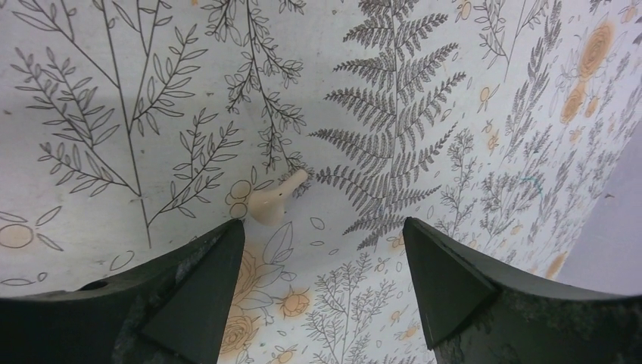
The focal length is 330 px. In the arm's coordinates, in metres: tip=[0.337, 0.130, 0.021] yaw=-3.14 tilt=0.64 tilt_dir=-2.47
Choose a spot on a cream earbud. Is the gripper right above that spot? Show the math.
Cream earbud: pixel (266, 204)
Going straight down, the gripper lands at: (301, 205)
Offset right in the picture ≈ -0.018 m
Offset up in the picture ≈ 0.007 m
Picture right, in the arm's axes = (cos(yaw), sin(yaw)) = (cos(-3.14), sin(-3.14)) = (-1.000, -0.002)
Picture up, in the arm's axes = (-sin(yaw), cos(yaw)) = (0.002, -1.000)
Move = offset right * picture right + offset up * picture up = -0.018 * (-1.000, -0.002) + 0.007 * (0.002, -1.000) = (0.018, -0.007) m
New position = tip + move = (0.337, 0.130) + (0.018, -0.007) = (0.355, 0.123) m
Length of the move = sqrt(0.018^2 + (-0.007)^2) = 0.019 m
Lined up (within 0.02 m)? 0.019 < 0.02, so yes
